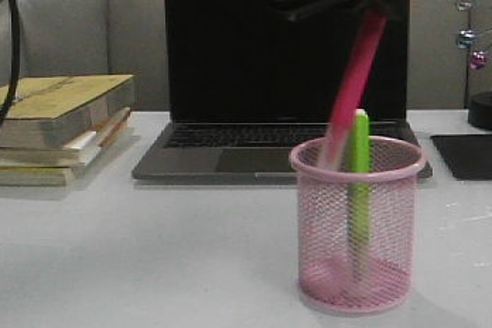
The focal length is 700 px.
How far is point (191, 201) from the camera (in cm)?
66.3
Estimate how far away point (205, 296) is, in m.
0.494
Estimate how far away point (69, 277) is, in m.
0.518
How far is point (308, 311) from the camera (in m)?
0.470
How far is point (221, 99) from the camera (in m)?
0.877
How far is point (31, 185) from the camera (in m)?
0.693
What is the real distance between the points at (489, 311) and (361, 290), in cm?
9.0
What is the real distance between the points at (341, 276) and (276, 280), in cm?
8.1
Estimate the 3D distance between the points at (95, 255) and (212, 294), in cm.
12.0
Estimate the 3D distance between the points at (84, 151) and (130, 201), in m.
0.092
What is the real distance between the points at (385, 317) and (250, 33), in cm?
52.3
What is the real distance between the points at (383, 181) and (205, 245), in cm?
20.4
